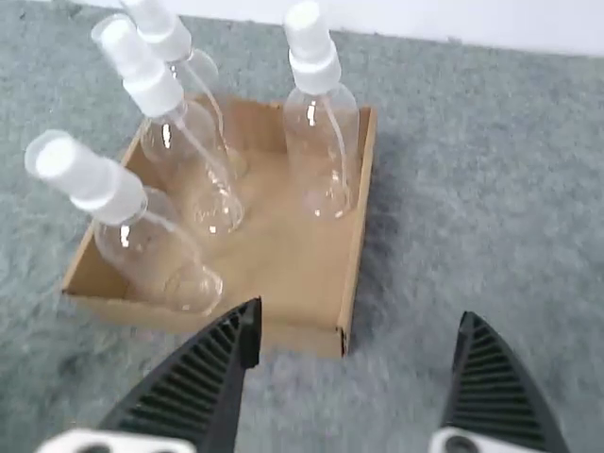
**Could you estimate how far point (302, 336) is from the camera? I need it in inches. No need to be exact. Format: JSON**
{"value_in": 9}

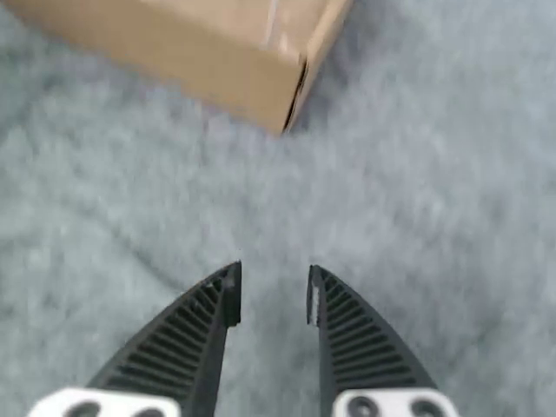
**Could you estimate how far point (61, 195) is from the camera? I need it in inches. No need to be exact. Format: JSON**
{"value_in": 7}

